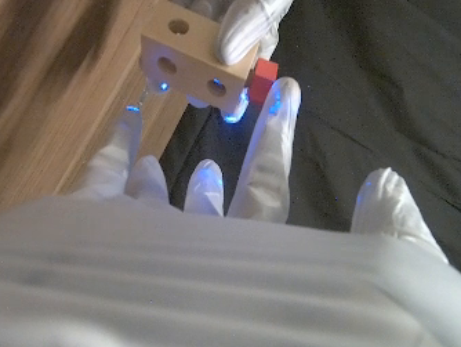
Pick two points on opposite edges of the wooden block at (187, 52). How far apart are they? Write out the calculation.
Actual size ≈ 6.1 cm
Endpoints: (142, 32), (247, 78)
Size in pixels = √((247 − 142)² + (78 − 32)²) = 115 px
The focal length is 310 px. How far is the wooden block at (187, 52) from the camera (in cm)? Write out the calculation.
Depth = focal length × actual size ÷ size in pixels = 310 × 6.1 ÷ 115 = 16.4 cm
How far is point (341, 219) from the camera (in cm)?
68.8
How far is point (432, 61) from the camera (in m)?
0.768
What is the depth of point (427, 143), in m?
0.742
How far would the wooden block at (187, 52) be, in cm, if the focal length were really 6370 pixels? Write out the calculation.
Depth = focal length × actual size ÷ size in pixels = 6370 × 6.1 ÷ 115 = 337.9 cm
